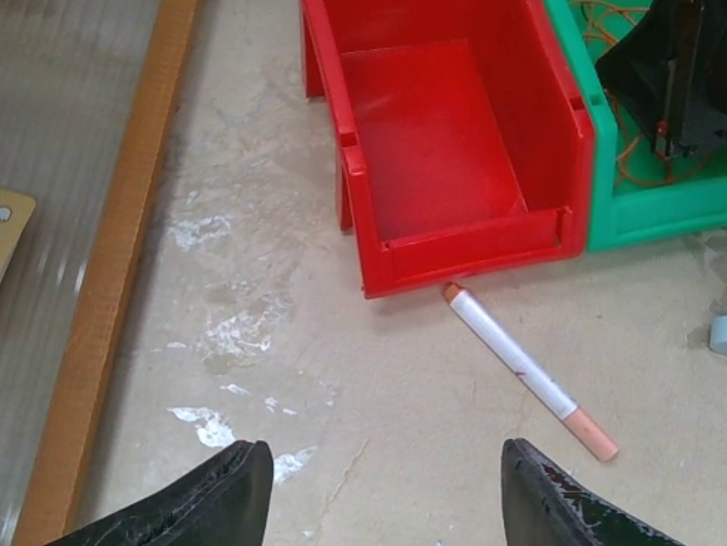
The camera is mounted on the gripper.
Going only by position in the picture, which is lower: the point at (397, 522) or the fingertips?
The point at (397, 522).
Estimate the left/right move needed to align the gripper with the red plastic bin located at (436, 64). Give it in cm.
Right 2.0 cm.
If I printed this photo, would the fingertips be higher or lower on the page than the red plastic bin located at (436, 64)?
Lower.
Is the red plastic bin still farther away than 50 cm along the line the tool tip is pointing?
No.
